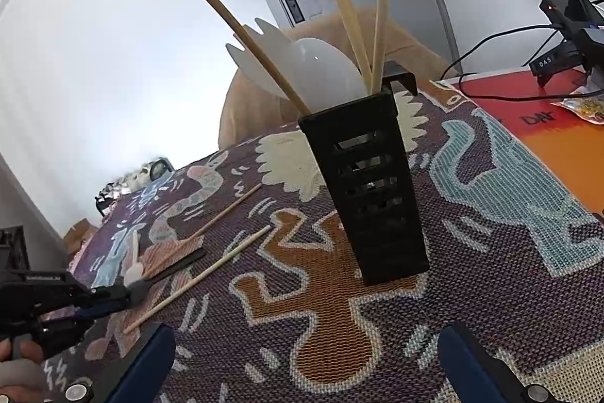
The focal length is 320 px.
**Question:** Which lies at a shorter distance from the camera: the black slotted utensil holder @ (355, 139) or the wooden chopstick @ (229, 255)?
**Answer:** Pretty sure it's the black slotted utensil holder.

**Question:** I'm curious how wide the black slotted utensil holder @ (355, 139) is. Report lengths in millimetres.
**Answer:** 44 mm

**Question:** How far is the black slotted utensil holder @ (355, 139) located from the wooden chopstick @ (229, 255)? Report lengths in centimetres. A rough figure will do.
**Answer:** Close to 19 cm.

